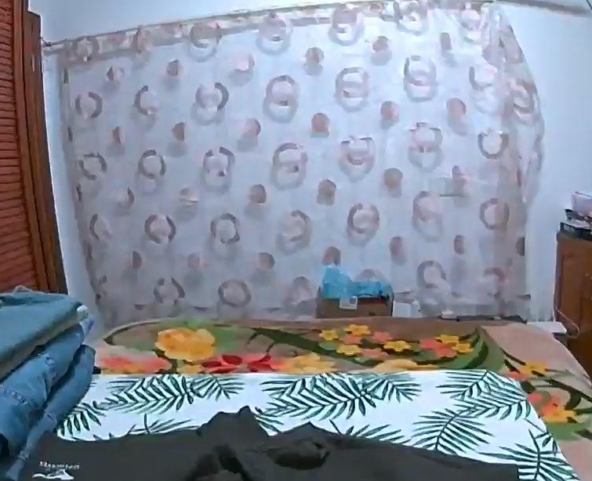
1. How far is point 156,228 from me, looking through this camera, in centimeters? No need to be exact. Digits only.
232
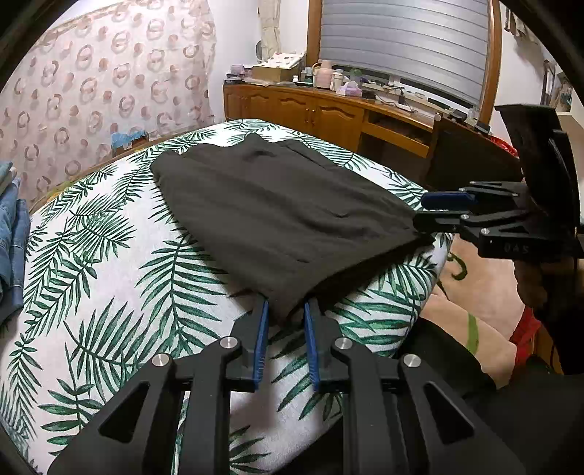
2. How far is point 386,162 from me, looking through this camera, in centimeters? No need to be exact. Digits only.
143
